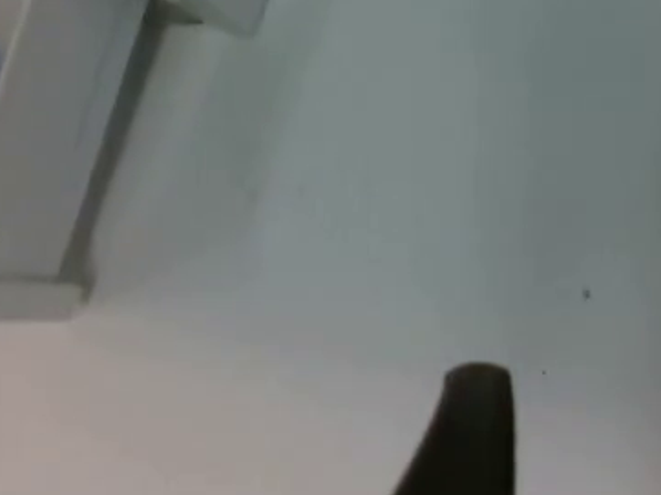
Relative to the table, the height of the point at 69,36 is 66mm.
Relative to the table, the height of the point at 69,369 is 0mm.
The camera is 348mm above the table.
